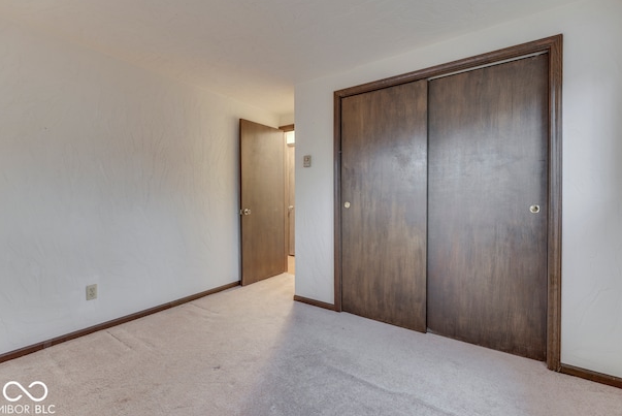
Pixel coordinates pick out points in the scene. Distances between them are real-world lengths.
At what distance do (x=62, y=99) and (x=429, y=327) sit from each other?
11.0ft

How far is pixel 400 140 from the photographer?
8.16 feet

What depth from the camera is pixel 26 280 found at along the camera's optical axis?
2.03m

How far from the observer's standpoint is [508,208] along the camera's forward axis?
6.84ft

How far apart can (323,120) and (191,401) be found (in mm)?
2453

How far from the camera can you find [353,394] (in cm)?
165

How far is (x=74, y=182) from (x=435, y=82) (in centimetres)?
293

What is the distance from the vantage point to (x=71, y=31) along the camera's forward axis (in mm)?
2068

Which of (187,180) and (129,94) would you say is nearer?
(129,94)

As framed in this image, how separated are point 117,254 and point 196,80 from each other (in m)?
1.81

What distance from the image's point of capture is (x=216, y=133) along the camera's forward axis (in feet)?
11.0

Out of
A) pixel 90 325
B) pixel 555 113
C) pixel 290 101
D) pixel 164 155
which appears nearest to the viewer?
pixel 555 113

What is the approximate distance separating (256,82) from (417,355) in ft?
9.24

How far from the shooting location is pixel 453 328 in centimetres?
232

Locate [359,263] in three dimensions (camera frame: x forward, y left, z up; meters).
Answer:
(2.75, -0.45, -0.52)

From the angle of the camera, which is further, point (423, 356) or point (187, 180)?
point (187, 180)

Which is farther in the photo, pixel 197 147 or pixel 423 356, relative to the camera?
pixel 197 147

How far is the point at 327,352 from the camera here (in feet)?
6.88

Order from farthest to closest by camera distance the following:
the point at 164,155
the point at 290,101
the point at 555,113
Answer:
1. the point at 290,101
2. the point at 164,155
3. the point at 555,113

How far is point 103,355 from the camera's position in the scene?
2.02m

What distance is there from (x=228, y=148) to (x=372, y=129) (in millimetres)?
1763

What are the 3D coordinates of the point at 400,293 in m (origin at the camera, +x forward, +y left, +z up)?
(2.52, -0.77, -0.73)

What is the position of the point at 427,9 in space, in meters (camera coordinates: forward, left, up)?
(1.86, -0.74, 1.26)
